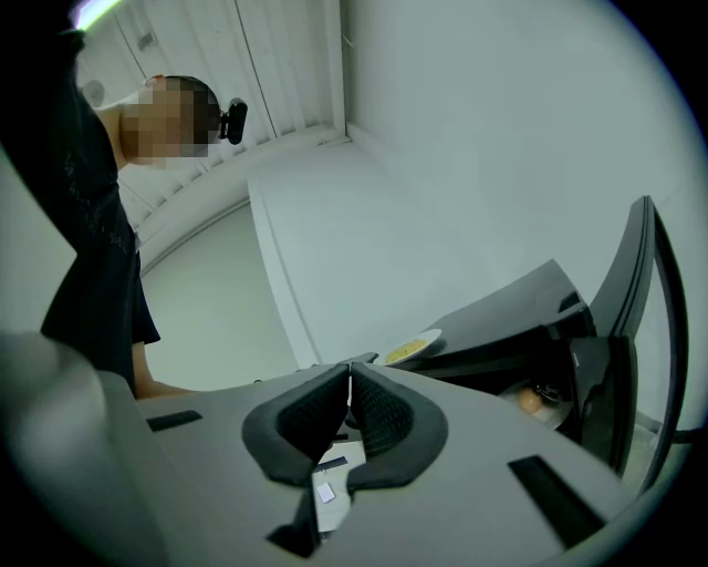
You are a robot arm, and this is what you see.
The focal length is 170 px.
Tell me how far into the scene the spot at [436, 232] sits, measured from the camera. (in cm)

I'd say 90.6 centimeters.

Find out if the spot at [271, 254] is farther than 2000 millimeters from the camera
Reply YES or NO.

NO.

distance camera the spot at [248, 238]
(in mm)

I'd estimate 1174 millimeters.

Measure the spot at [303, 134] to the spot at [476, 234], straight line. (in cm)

Looks like 162.6 centimeters.

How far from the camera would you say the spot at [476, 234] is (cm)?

Depth: 72.6 centimeters.

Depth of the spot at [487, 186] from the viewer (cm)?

It's 55.9 centimeters away.

